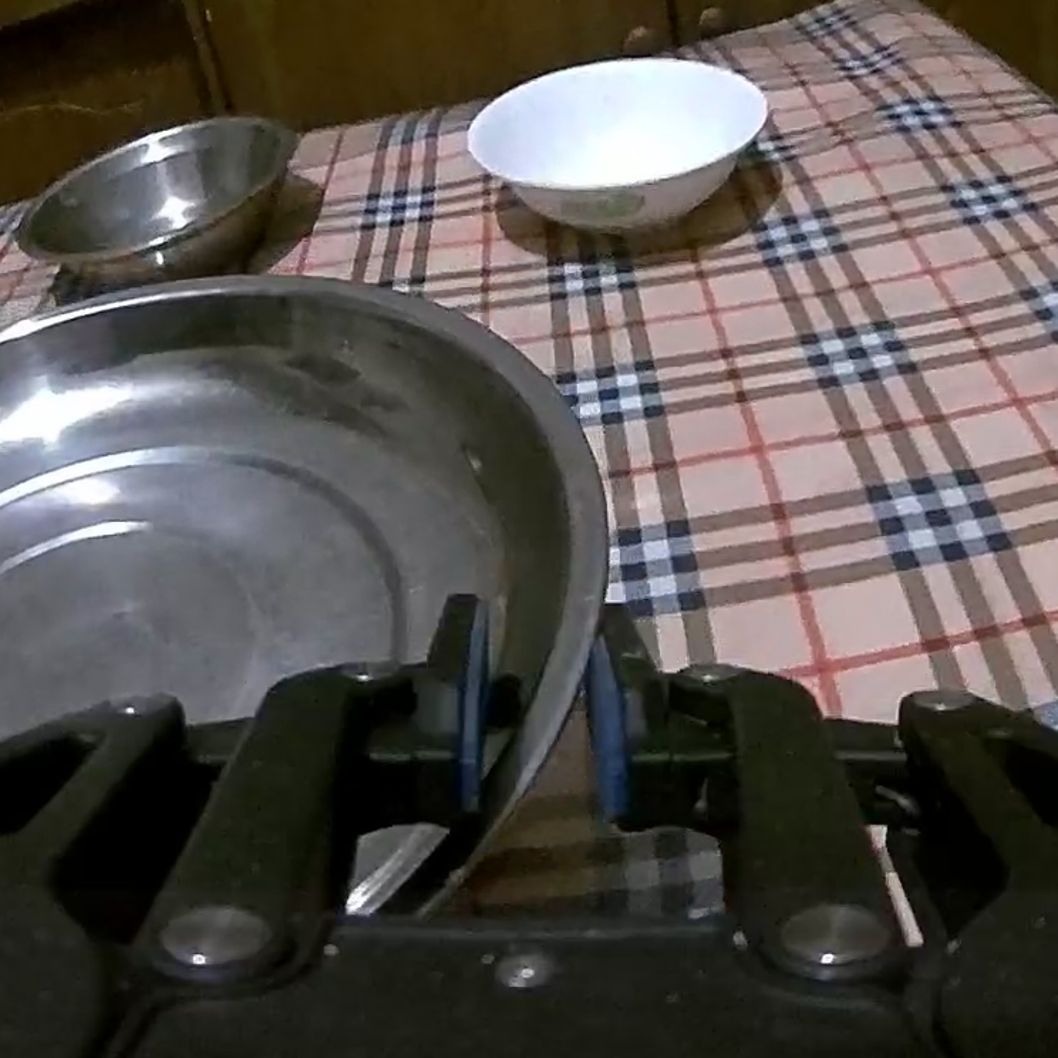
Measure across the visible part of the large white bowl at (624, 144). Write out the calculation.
Physical span ≈ 13.9 cm
Edges: (468, 145), (745, 145)
Apparent span = 745 - 468 = 277 px
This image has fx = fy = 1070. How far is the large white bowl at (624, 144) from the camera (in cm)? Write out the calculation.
Depth = focal length · physical span / apparent span = 1070 · 13.9 / 277 = 53.7 cm
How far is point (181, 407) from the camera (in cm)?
22.9
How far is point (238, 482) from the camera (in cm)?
21.5
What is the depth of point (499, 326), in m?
0.471
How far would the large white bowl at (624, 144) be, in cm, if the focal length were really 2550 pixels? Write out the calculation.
Depth = focal length · physical span / apparent span = 2550 · 13.9 / 277 = 128.0 cm
